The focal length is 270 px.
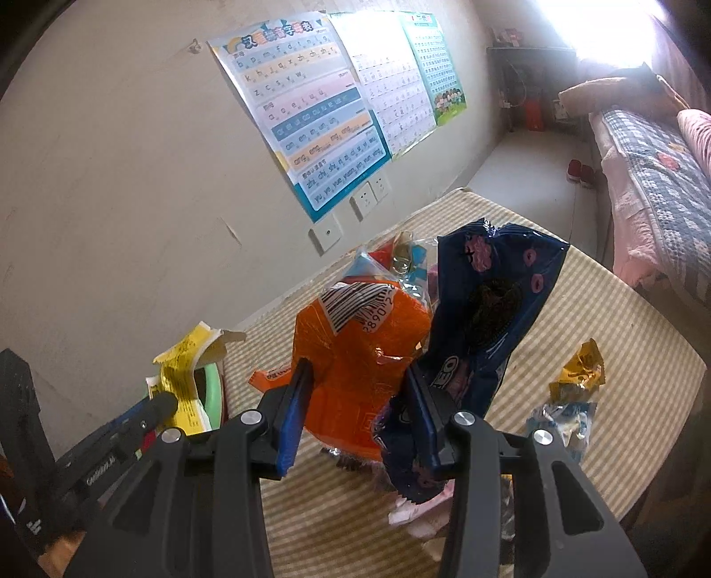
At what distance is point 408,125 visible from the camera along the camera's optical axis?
0.881 metres

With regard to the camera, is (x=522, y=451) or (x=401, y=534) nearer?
(x=522, y=451)

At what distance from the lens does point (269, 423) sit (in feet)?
0.248

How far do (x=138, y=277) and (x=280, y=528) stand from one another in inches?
21.00

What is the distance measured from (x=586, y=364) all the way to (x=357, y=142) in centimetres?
81.8

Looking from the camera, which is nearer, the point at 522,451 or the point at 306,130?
the point at 522,451

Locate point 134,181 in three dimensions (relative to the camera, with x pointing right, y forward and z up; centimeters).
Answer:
(-44.4, 37.5, 24.1)

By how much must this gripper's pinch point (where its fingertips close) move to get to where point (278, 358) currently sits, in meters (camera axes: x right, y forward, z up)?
(-0.111, 0.247, -0.045)

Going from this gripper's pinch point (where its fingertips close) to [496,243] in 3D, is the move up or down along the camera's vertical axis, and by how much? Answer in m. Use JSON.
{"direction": "up", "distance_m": 0.058}

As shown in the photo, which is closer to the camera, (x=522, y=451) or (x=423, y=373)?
(x=522, y=451)

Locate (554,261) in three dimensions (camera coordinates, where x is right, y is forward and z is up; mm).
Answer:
(72, 80, 14)

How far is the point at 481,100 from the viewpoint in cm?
125.9

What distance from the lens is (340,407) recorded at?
0.110 m

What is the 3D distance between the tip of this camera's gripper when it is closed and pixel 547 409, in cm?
16.4

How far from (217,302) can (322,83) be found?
66.3 cm

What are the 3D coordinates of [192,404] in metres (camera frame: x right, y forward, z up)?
(-0.131, 0.180, -0.083)

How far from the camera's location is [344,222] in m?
0.819

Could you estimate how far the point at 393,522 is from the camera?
0.159 m

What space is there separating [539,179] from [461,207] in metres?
1.190

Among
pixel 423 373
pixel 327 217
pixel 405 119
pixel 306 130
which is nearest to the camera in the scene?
pixel 423 373

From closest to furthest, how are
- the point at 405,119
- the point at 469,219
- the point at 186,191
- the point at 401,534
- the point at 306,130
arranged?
the point at 401,534
the point at 469,219
the point at 186,191
the point at 306,130
the point at 405,119

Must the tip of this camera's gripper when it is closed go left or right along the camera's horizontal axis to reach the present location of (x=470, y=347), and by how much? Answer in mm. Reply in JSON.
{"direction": "right", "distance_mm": 44}

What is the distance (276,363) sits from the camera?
37.2 centimetres

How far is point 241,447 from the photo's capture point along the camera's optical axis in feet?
0.201

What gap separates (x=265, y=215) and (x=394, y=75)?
0.731 meters

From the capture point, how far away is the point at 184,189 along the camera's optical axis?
0.465 metres

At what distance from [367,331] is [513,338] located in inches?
2.24
